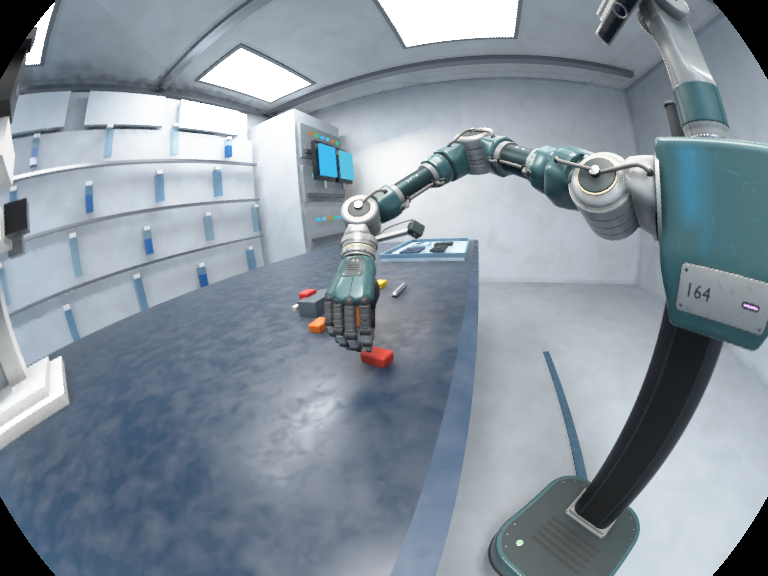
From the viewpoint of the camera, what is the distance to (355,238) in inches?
17.17

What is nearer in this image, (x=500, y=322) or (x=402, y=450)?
(x=402, y=450)

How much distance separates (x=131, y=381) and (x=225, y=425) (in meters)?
0.34

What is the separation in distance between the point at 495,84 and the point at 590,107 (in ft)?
4.81

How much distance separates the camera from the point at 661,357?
0.26m

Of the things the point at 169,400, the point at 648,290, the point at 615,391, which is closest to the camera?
the point at 169,400

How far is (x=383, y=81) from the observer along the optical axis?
294.6 centimetres

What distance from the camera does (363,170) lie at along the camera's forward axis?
148.73 inches

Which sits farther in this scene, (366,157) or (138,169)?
(366,157)

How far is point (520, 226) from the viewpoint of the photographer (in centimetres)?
324.5

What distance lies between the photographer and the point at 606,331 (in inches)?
69.23

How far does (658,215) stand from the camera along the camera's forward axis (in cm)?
16.3

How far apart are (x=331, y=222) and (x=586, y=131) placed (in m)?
3.91

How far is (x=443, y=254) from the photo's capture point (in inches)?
50.13

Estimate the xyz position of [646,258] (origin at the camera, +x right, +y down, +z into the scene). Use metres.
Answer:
(3.780, -0.425, 2.426)

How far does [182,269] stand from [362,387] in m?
2.58

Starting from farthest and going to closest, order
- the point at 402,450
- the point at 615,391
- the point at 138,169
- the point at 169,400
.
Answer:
the point at 138,169 > the point at 615,391 > the point at 169,400 > the point at 402,450

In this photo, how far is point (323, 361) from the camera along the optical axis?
1.546 feet

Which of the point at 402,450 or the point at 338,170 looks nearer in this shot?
the point at 402,450

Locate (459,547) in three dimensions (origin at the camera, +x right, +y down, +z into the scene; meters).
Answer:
(0.259, 0.891, 0.562)

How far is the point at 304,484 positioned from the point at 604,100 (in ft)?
15.80

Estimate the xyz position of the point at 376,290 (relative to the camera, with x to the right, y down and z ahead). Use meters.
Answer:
(-0.012, 0.004, 0.428)

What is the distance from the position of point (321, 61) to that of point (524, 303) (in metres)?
3.69
